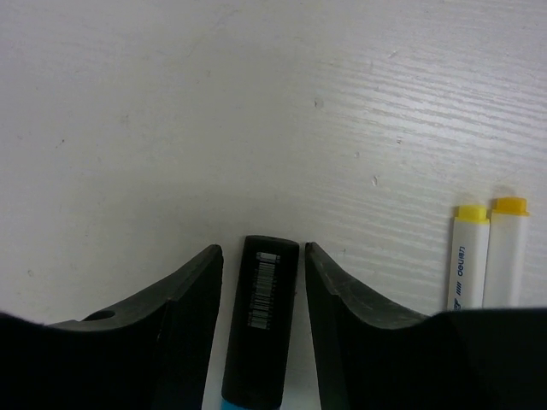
teleop check: sideways distance from claw to the black marker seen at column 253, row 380?
=> Left by 0.4 cm.
